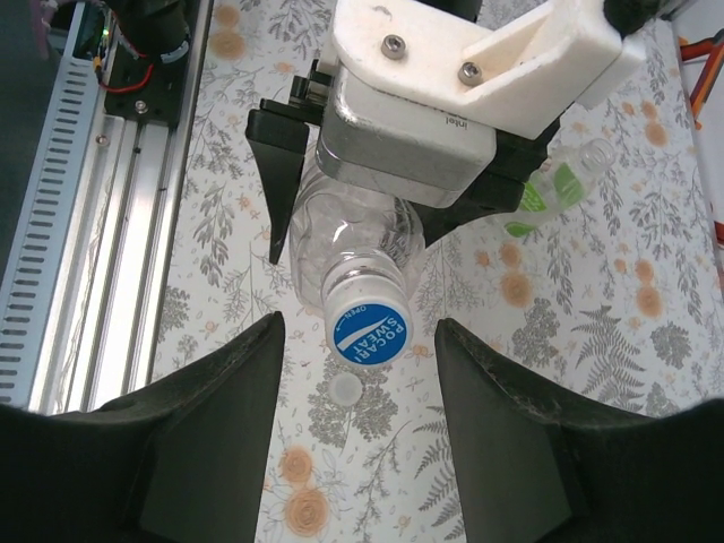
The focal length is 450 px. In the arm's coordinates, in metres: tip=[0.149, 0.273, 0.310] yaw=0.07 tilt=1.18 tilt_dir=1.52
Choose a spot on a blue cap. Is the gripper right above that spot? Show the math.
Blue cap: at (368, 320)
Where the gripper would land: (359, 326)
Offset right in the picture ≈ 0.001 m
Offset up in the picture ≈ 0.001 m
Picture right, in the arm's axes = (cos(yaw), sin(yaw)) = (cos(0.07), sin(0.07)) = (0.998, 0.070)
Picture up, in the arm's axes = (-sin(yaw), cos(yaw)) = (-0.070, 0.998)
Move = offset right * picture right + offset up * picture up = 0.001 * (0.998, 0.070) + 0.001 * (-0.070, 0.998) = (0.001, 0.001) m
Target = tip + move = (0.149, 0.273) + (0.001, 0.001) = (0.150, 0.274) m
Length of the move = sqrt(0.001^2 + 0.001^2) = 0.001 m
Lined up (within 0.02 m)? 0.001 < 0.02, so yes
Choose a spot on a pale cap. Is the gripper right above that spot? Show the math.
Pale cap: at (345, 390)
Where the gripper would land: (359, 326)
Offset right in the picture ≈ 0.067 m, ignoring height (the point only appears left of the landing spot because of the viewpoint)
Offset up in the picture ≈ -0.011 m
Picture right, in the arm's axes = (cos(yaw), sin(yaw)) = (cos(0.07), sin(0.07)) = (0.998, 0.070)
Picture up, in the arm's axes = (-sin(yaw), cos(yaw)) = (-0.070, 0.998)
Move = offset right * picture right + offset up * picture up = 0.067 * (0.998, 0.070) + (-0.011) * (-0.070, 0.998) = (0.068, -0.006) m
Target = tip + move = (0.149, 0.273) + (0.068, -0.006) = (0.217, 0.267) m
Length of the move = sqrt(0.068^2 + (-0.006)^2) = 0.068 m
Lined up (within 0.02 m)? 0.068 >= 0.02, so no
